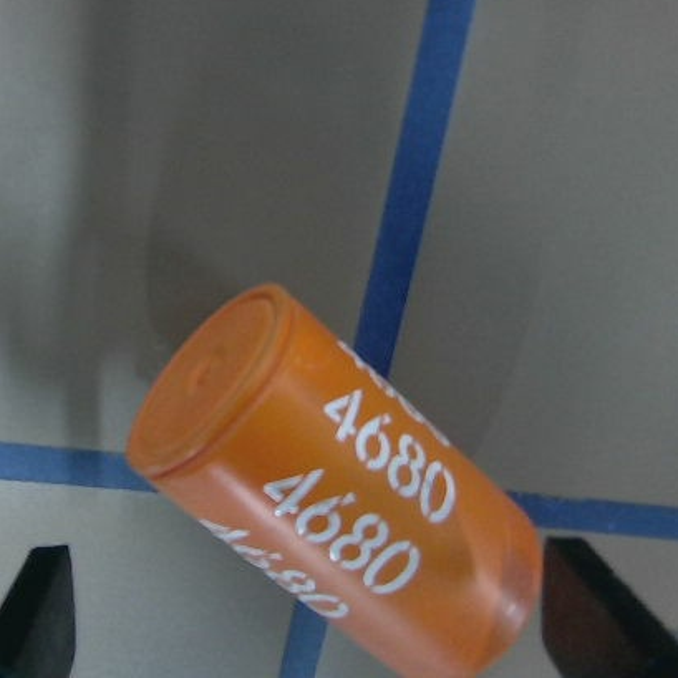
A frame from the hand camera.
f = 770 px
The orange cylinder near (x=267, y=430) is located 46 millimetres from the end effector's fingertips.
